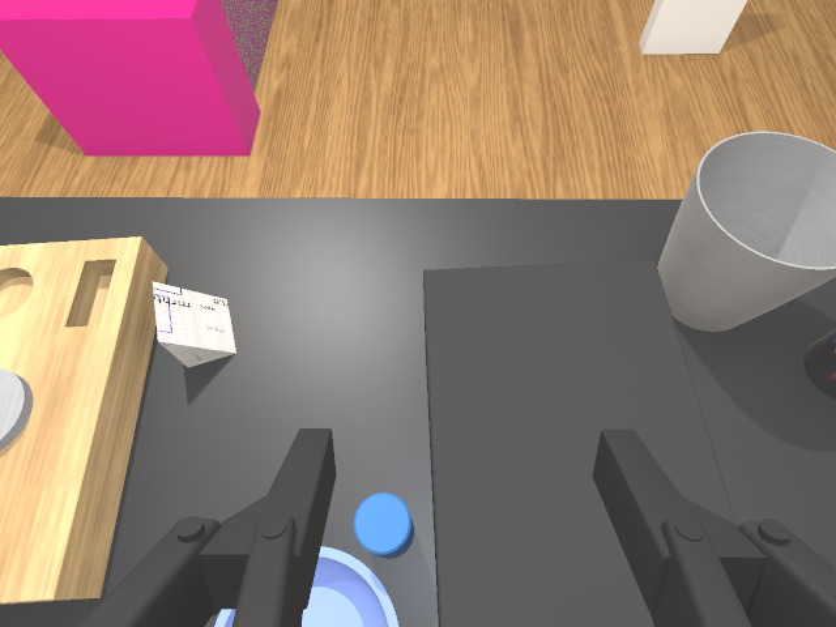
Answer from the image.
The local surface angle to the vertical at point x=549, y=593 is 90 degrees.
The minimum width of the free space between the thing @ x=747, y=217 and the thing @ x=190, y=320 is 29.1 cm.
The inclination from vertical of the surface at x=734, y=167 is 7 degrees.
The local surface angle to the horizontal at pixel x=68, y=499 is 1 degree.
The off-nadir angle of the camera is 28 degrees.
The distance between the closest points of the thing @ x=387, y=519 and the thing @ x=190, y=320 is 14.2 cm.
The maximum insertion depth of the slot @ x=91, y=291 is 1.8 cm.
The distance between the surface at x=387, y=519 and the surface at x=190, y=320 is 18.4 cm.
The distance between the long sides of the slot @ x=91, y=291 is 2.1 cm.
